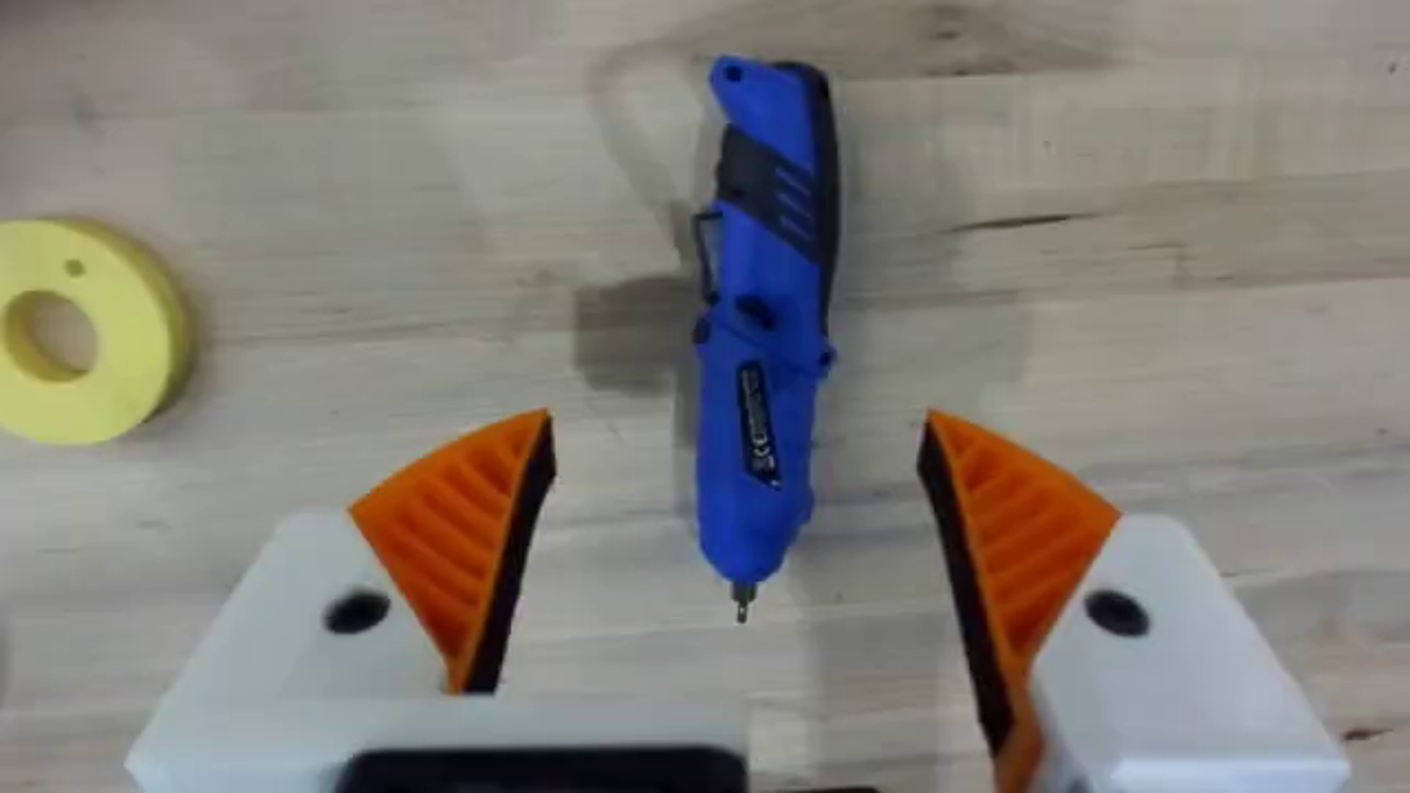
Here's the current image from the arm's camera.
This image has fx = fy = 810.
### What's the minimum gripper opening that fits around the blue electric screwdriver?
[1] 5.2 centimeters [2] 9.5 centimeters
1

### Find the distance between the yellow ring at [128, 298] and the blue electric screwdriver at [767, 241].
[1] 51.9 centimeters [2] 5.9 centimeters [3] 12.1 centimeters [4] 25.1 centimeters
4

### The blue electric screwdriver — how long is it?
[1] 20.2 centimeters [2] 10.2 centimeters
1

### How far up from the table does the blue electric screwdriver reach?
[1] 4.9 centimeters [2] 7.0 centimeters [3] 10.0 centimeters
1

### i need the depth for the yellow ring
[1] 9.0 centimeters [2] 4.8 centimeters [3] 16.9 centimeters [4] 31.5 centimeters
4

